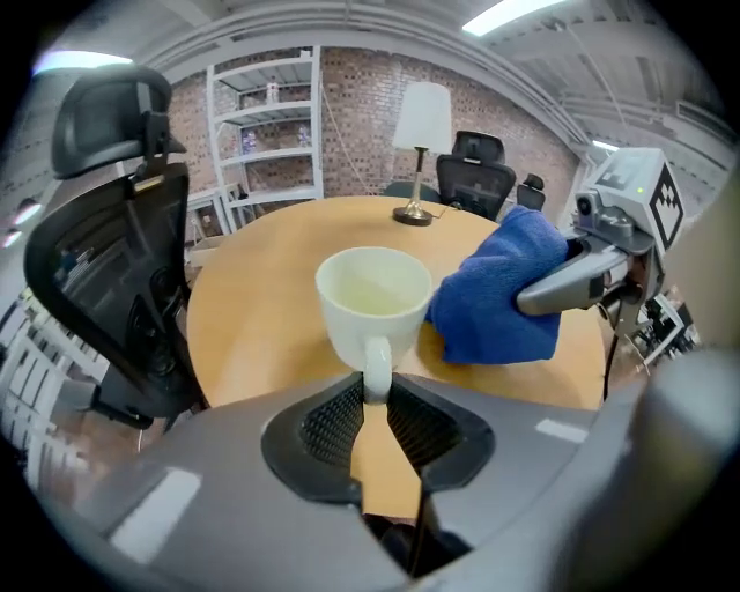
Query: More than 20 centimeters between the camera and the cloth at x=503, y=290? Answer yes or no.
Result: no
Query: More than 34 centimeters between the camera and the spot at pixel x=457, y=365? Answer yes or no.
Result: no
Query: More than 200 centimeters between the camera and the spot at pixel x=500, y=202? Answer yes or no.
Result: no
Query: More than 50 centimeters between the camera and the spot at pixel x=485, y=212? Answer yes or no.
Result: yes
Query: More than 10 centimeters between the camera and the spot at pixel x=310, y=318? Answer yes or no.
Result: yes
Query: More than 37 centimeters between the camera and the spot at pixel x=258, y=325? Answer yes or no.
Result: no
